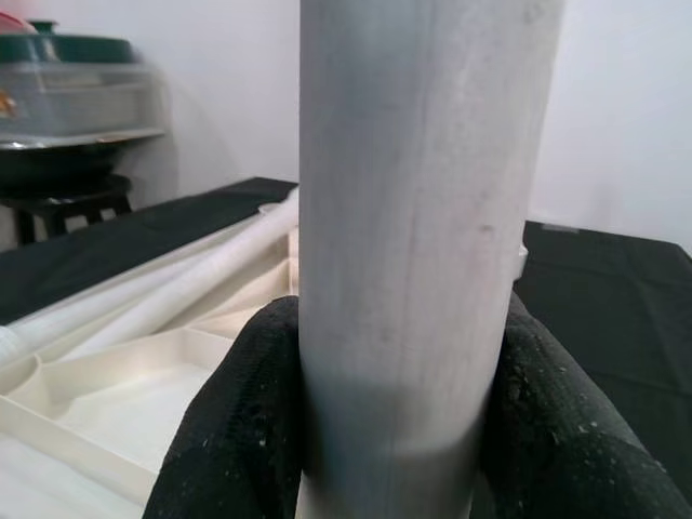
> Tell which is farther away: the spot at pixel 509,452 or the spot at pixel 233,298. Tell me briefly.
I think the spot at pixel 233,298.
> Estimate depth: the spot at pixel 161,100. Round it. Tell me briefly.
38 inches or so.
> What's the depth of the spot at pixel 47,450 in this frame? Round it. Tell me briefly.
Around 9 inches.
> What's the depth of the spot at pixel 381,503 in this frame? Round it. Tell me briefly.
About 3 inches.
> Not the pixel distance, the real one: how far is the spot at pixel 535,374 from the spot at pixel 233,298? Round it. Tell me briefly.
About 13 inches, straight-line.
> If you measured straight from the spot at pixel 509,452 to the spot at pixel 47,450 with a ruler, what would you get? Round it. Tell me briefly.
They're about 10 inches apart.
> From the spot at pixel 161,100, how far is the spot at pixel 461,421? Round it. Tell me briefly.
About 42 inches.
